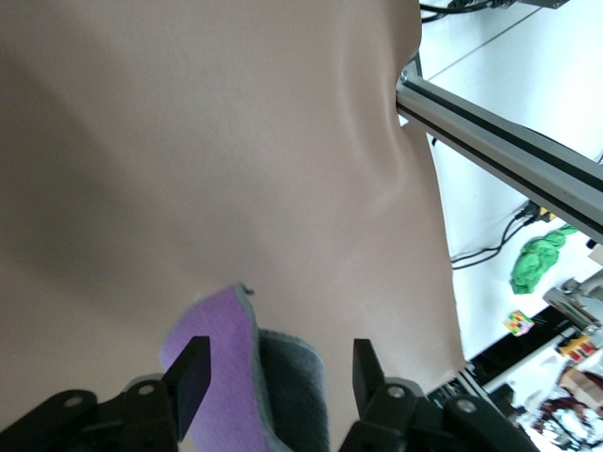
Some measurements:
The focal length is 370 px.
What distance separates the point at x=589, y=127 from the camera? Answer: 73.4cm
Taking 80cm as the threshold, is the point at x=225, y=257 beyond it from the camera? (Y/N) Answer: N
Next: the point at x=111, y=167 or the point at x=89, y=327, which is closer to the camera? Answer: the point at x=111, y=167
